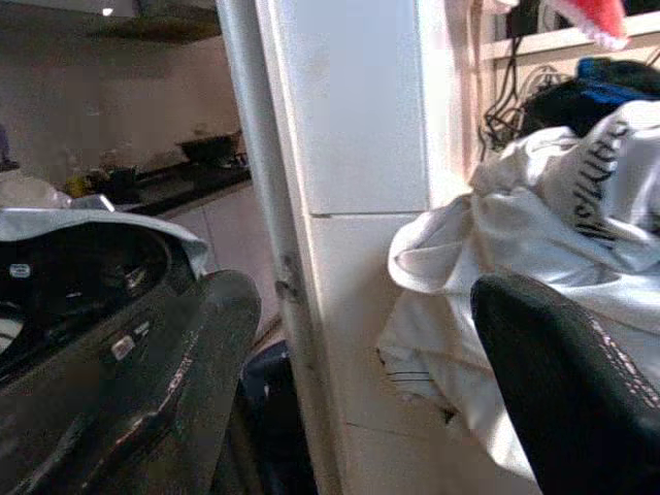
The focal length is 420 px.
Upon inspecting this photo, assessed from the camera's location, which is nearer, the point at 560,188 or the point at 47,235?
the point at 560,188

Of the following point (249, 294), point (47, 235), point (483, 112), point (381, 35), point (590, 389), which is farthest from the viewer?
point (483, 112)

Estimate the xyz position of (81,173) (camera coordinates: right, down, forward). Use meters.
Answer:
(-0.762, -0.224, 1.220)

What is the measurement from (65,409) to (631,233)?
316mm

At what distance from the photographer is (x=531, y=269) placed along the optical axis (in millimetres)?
196

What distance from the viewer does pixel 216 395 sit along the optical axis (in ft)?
0.241

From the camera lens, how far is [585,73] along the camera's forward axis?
22.2 centimetres

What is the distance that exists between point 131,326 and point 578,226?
0.962 ft

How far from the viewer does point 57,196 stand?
0.918m

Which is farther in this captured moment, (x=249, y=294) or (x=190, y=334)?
(x=249, y=294)

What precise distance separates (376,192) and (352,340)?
166 mm

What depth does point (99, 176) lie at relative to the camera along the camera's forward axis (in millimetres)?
1204

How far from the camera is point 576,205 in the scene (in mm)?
175

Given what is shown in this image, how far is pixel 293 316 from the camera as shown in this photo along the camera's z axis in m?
0.446

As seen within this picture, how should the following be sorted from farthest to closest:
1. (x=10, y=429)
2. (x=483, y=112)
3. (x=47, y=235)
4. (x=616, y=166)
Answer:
(x=483, y=112), (x=47, y=235), (x=10, y=429), (x=616, y=166)

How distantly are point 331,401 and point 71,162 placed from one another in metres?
1.136

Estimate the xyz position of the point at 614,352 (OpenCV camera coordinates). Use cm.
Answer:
(4.2, 1.6, 6.3)

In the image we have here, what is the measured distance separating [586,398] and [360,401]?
1.423 feet

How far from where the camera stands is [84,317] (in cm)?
32.7

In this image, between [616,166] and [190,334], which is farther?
[616,166]

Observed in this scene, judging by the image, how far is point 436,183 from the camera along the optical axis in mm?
357

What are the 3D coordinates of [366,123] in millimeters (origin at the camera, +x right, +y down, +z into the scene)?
(24, -106, 352)

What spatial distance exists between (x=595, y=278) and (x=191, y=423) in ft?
0.588
